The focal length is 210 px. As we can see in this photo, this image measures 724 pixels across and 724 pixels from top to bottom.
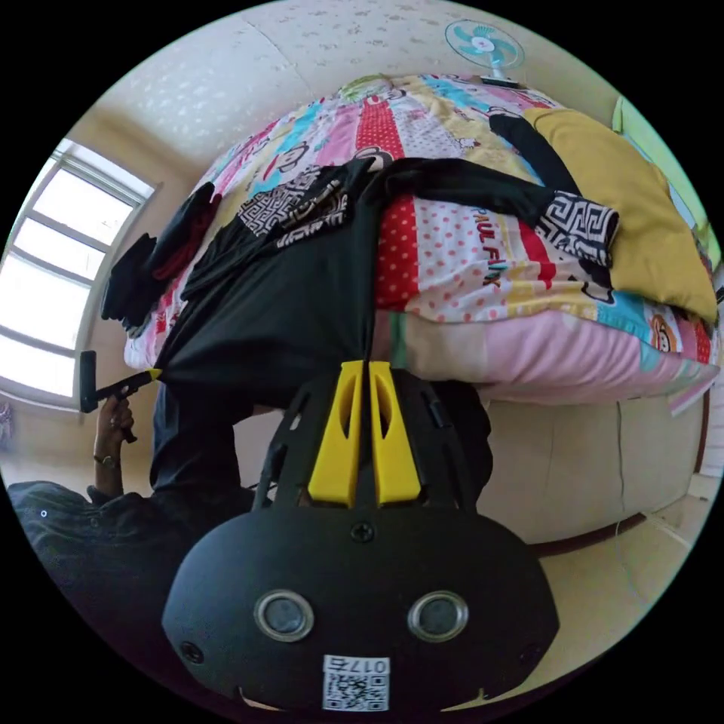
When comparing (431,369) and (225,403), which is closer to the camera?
(431,369)

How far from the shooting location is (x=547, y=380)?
17.5 centimetres

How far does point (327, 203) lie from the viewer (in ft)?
0.88

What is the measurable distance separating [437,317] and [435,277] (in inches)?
1.78

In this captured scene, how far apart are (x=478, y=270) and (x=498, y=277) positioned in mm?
22

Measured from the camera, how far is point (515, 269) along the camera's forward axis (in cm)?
16.5

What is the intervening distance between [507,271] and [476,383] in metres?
0.12

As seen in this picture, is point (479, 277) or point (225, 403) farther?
point (225, 403)

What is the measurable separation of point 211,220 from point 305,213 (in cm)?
49.3

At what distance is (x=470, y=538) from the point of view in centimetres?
4.1

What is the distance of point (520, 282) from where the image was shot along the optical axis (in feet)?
0.54

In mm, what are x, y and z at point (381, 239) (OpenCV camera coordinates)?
(23, -161, 234)

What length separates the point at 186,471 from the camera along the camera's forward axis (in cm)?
31.5

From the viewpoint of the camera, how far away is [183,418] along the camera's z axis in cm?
37.4

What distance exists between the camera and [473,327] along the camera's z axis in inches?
7.39

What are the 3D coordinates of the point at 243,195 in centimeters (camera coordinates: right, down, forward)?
(-34.9, -50.6, 43.4)

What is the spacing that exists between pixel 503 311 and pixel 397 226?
0.544ft

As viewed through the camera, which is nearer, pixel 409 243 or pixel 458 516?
pixel 458 516

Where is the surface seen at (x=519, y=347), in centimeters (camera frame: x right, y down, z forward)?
(15.3, -2.1, 17.2)

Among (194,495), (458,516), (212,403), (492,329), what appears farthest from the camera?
(212,403)

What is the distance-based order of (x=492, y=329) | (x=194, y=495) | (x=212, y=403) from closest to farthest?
(x=492, y=329) < (x=194, y=495) < (x=212, y=403)

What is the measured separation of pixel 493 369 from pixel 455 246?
14.3 centimetres

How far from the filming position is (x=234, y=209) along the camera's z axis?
1.414 ft
